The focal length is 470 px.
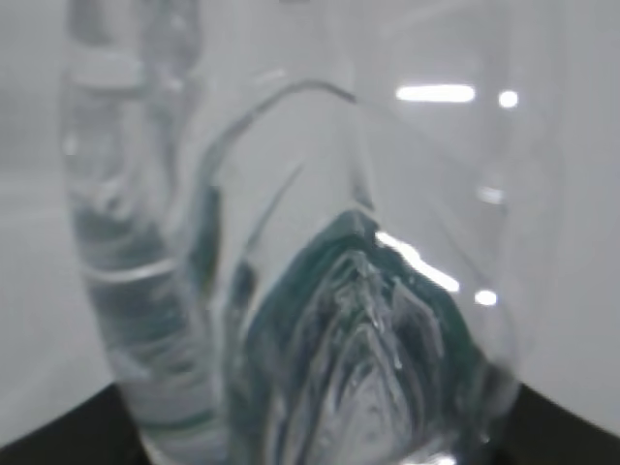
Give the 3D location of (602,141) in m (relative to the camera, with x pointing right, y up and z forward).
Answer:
(0.221, 0.056, 0.366)

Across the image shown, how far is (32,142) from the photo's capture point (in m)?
0.194

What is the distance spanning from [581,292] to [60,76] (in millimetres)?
369

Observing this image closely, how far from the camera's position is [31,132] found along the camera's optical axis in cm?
19.3

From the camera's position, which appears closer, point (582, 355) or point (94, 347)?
point (94, 347)

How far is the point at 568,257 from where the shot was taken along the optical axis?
1.192 ft

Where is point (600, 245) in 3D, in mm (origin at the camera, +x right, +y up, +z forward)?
(217, -23, 361)

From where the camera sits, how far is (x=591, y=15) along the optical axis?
35.7 centimetres

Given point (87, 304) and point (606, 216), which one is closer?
point (87, 304)

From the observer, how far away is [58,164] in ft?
0.677

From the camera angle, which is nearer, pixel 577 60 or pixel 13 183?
pixel 13 183

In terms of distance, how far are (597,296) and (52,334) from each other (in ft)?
1.183

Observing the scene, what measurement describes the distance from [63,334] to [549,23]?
1.262ft

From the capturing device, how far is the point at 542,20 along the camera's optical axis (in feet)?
1.204

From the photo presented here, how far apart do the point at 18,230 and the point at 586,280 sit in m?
0.369

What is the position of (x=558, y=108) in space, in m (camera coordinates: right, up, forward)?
(0.191, 0.083, 0.371)

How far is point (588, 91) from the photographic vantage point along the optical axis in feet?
1.202

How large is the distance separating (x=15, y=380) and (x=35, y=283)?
1.46 inches

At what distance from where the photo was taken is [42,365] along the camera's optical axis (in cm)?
19.4

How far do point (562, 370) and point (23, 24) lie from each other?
0.405 m

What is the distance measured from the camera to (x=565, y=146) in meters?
0.373
